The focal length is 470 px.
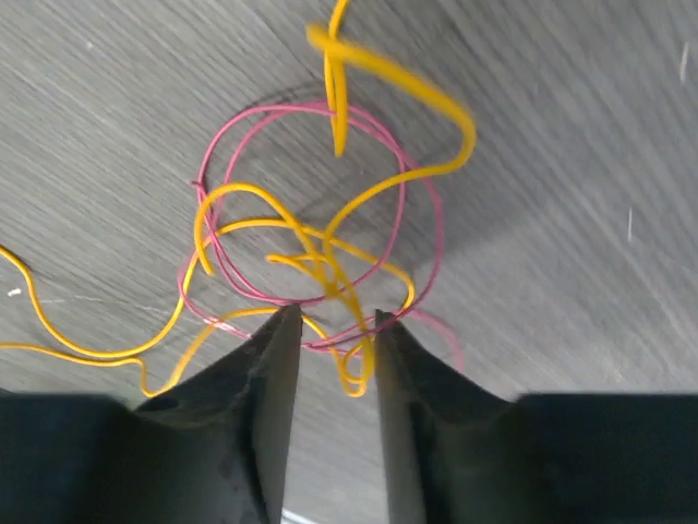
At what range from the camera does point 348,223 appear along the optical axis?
14.8 cm

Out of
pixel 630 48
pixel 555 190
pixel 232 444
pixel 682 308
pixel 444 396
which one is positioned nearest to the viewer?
pixel 232 444

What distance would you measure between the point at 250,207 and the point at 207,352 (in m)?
0.089

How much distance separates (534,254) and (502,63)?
0.210 ft

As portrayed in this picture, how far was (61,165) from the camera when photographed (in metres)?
0.142

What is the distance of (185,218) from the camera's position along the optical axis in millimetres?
153

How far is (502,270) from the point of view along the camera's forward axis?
156 mm

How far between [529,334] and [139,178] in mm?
147

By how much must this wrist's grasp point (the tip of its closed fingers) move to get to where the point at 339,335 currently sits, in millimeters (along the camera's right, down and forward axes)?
(1, 12, 40)

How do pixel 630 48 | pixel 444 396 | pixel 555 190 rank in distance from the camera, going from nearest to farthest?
pixel 444 396, pixel 630 48, pixel 555 190

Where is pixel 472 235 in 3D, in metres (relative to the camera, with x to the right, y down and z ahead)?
(0.039, -0.008, 0.147)

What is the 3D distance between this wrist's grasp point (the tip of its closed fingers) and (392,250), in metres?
0.028

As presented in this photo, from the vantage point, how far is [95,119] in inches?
5.10

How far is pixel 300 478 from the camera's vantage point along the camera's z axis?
30.4cm

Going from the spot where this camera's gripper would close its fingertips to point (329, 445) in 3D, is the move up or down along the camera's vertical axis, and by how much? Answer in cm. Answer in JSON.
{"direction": "down", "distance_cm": 8.7}

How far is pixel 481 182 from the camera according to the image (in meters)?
0.133

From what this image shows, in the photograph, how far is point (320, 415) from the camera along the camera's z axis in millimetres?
240

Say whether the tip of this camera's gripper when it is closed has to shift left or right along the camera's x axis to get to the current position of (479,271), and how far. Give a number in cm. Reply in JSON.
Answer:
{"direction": "right", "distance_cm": 4.8}

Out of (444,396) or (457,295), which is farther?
(457,295)

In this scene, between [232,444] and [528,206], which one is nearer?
[232,444]

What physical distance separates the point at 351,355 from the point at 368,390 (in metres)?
0.030

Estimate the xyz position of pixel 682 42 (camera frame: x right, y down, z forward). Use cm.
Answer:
(7.3, -4.8, 10.3)

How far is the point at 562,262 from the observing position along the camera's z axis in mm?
152

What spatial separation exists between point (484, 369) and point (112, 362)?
171 millimetres

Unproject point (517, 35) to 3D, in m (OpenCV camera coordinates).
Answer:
(0.038, -0.050, 0.105)

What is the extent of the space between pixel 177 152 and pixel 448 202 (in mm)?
80

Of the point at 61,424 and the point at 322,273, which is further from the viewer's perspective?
the point at 322,273
